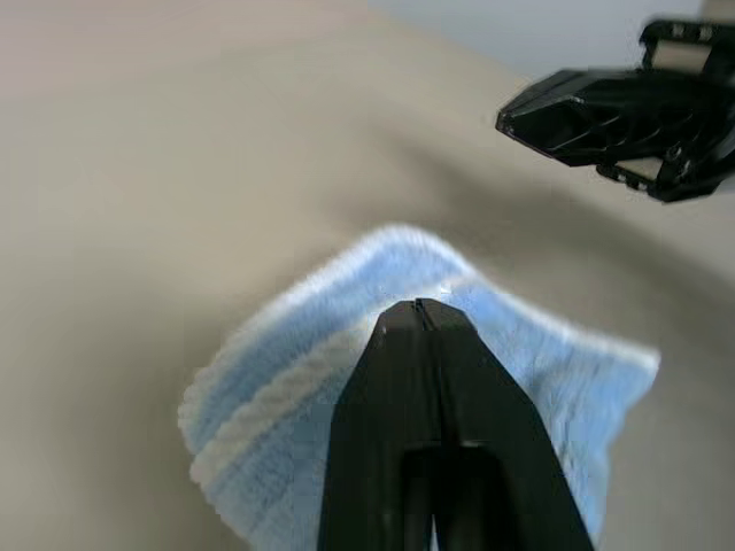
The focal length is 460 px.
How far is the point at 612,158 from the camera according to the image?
0.550 ft

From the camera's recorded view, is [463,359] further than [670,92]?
No

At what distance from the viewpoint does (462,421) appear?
6.0 cm

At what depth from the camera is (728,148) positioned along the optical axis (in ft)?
0.533

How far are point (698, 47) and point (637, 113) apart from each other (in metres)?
0.033

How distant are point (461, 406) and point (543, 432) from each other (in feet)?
0.041

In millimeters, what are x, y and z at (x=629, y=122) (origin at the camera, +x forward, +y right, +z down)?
(154, 90, -54)

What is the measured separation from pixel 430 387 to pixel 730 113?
0.533 ft

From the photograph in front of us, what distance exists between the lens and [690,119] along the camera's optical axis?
0.157 metres

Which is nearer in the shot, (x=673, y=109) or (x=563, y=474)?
(x=563, y=474)

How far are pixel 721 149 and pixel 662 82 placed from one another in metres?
0.035

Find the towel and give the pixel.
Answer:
[277,392]

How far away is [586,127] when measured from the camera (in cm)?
15.3

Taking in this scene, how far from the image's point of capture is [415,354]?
0.071 m

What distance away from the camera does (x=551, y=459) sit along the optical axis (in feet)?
0.196

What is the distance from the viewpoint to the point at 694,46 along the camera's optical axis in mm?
155

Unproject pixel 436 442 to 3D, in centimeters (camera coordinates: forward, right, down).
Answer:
(5.9, 0.9, 2.2)
